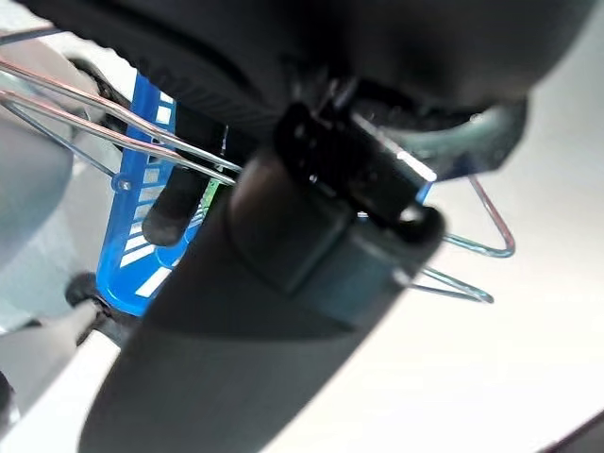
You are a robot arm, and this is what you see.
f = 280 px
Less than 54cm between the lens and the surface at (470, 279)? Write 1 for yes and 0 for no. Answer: 0
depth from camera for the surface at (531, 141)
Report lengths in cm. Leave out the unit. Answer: 66.1
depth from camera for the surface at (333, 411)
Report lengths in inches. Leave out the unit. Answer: 26.2
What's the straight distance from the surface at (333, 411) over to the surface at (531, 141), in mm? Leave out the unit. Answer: 786
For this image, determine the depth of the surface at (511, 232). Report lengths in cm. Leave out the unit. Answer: 70.4
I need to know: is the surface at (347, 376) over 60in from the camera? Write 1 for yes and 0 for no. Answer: 0
